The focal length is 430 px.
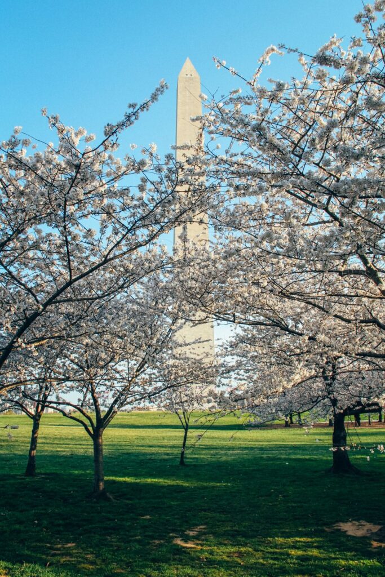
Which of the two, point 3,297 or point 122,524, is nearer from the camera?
point 3,297

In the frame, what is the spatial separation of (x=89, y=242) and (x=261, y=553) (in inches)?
196

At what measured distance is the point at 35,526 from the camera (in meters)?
7.42

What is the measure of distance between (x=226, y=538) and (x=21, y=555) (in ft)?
10.1

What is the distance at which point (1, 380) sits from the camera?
927 centimetres

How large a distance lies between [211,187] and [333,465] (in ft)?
36.7

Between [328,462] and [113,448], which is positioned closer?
[328,462]

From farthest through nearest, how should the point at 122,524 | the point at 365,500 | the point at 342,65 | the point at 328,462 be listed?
the point at 328,462 → the point at 365,500 → the point at 122,524 → the point at 342,65

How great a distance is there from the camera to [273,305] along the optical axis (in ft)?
20.0

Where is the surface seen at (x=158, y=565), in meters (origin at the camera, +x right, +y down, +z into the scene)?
(-0.45, 3.69, 5.70)

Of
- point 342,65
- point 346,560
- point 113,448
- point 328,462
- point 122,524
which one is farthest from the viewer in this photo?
point 113,448

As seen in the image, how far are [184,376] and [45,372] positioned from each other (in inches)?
117

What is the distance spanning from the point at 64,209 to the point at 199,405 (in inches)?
323

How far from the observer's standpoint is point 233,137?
441 centimetres

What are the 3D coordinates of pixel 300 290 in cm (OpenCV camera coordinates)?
(148, 3, 587)

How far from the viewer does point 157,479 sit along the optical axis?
12.0 metres

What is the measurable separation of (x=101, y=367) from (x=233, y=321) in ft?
12.4

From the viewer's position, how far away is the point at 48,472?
1269 cm

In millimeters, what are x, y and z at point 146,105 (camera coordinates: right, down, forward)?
(-405, -1627, 3795)

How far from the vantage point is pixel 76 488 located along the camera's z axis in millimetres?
10430

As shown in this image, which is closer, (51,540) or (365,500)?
(51,540)

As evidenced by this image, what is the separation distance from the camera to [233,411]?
239 inches

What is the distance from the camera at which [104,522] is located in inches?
305
